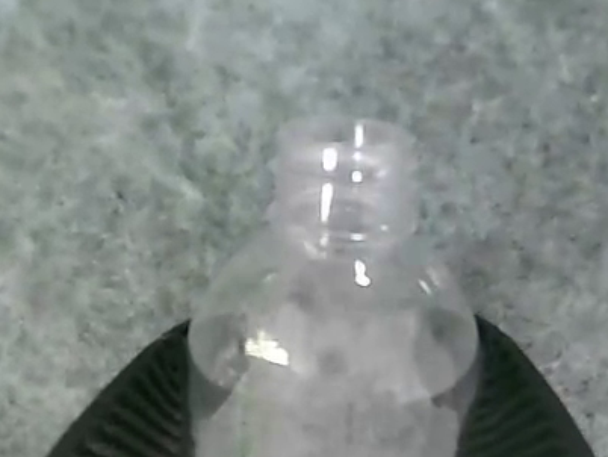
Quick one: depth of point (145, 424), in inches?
~3.9 in
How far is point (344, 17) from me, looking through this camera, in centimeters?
~10.5 cm
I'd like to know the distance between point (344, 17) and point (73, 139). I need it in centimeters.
~4.8 cm
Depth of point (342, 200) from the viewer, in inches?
~4.2 in
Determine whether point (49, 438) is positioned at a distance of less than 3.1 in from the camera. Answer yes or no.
No
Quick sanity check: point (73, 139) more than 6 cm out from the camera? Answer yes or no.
Yes
